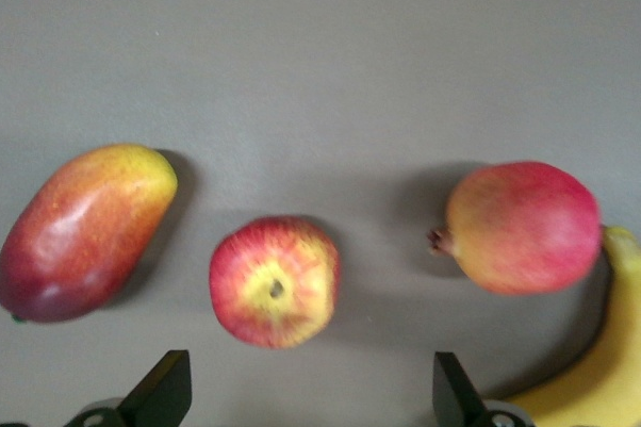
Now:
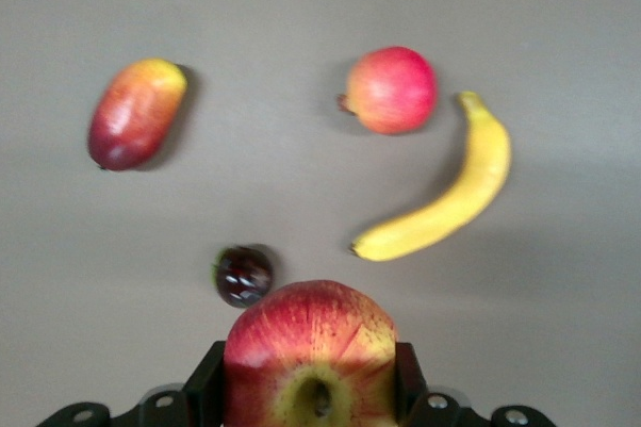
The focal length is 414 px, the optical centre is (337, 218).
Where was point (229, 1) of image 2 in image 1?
[259, 60]
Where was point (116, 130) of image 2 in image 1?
[45, 259]
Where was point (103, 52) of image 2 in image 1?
[44, 118]
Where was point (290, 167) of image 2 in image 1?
[333, 319]
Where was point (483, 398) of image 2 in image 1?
out of view
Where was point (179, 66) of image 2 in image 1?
[166, 154]
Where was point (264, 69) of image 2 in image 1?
[305, 168]
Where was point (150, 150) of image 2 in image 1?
[106, 292]
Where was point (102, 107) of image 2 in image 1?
[26, 221]
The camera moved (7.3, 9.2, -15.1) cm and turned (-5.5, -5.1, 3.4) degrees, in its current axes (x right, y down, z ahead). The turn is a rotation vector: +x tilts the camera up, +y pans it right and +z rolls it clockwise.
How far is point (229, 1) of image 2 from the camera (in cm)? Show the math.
Same point in image 1: (259, 60)
Lens distortion: small
With the camera's turn undone = (259, 60) rotated by (5.5, 5.1, -3.4) degrees = (284, 19)
Disparity in x = 284 - 229 = 55 px
Pixels from centre = 284 - 337 = -53 px
Depth = (focal length * move right - pixels from centre * move ahead) / disparity = (414 * 7.3 - (-53) * (-15.1)) / 55 = (3022.2 - 800.3) / 55 = 2221.9 / 55 = 40.4 cm
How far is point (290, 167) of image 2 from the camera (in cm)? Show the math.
Same point in image 1: (333, 319)
Lens distortion: small
With the camera's turn undone = (333, 319) rotated by (5.5, 5.1, -3.4) degrees = (374, 277)
Disparity in y = 277 - 167 = 110 px
Pixels from centre = 277 - 218 = 59 px
Depth = (focal length * move down - pixels from centre * move ahead) / disparity = (414 * 9.2 - 59 * (-15.1)) / 110 = (3808.8 - (-890.9)) / 110 = 4699.7 / 110 = 42.7 cm
